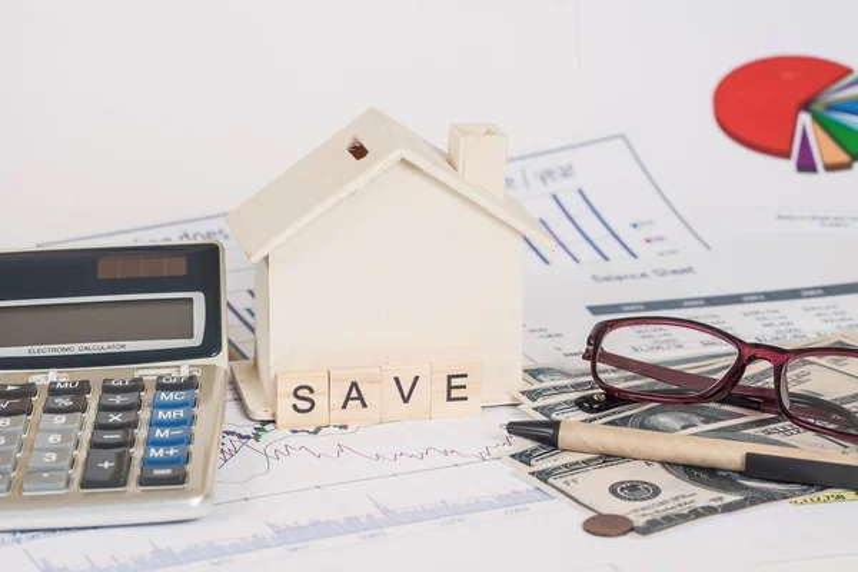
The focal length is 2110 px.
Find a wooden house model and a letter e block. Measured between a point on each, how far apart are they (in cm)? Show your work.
Wooden house model: at (385, 278), depth ≈ 79.6 cm
Letter e block: at (456, 389), depth ≈ 80.3 cm
Gap in the image plane ≈ 5.0 cm
Depth gap = 80.3 − 79.6 = 0.7 cm
Total distance = √(gap in the image plane² + depth gap²) = √(5.0² + 0.7²) = 5.0 cm
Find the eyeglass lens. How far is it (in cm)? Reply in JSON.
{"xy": [662, 359], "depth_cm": 86.9}
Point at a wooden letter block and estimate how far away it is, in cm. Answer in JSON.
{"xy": [406, 392], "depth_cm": 79.9}
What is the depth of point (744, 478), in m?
0.744
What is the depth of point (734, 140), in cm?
108.1
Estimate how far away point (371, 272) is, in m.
0.793
